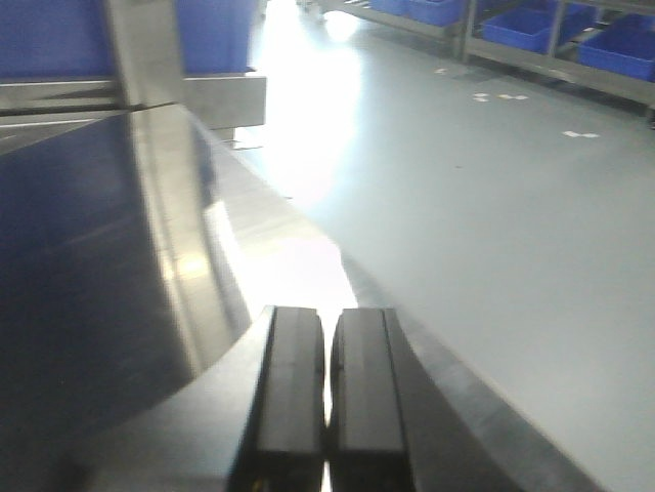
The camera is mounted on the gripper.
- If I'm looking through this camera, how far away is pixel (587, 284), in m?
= 1.424
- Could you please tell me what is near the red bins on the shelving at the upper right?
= Those bins are blue, not red.
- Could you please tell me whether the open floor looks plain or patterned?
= Plain, with a glossy sheen
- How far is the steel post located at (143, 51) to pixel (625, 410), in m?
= 1.202
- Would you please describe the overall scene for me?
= The view looks along a metal-edged conveyor or table with a dark surface on the left, beside a shiny grey floor. Blue bins sit on metal shelving at the upper right, and a few small pale scraps lie on the floor. Two dark gripper fingers are visible at the bottom of the view.
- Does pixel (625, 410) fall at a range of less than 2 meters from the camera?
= yes
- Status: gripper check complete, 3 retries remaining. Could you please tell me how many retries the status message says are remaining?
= 3 retries
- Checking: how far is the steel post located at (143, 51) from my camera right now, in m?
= 0.568
